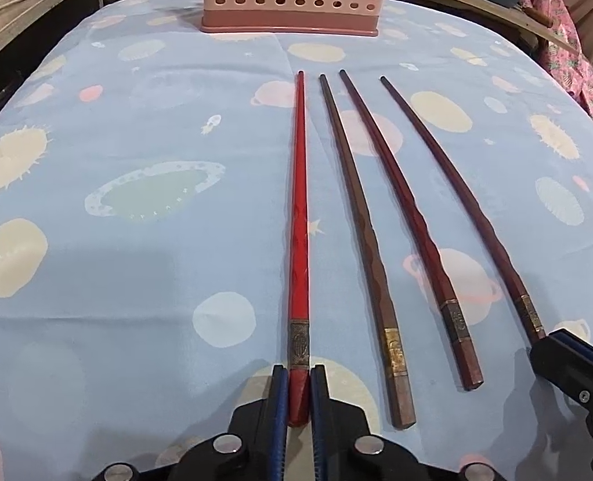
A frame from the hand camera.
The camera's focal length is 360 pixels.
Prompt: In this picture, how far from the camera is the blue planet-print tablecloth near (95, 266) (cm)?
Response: 14.2 cm

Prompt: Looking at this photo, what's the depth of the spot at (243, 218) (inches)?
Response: 6.5 in

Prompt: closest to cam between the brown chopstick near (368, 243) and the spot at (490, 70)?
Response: the brown chopstick near (368, 243)

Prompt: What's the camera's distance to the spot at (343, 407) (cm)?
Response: 8.9 cm

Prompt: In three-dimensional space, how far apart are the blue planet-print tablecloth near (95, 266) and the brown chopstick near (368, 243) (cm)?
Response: 12.5 cm

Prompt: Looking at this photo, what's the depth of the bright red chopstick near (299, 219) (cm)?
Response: 16.6 cm

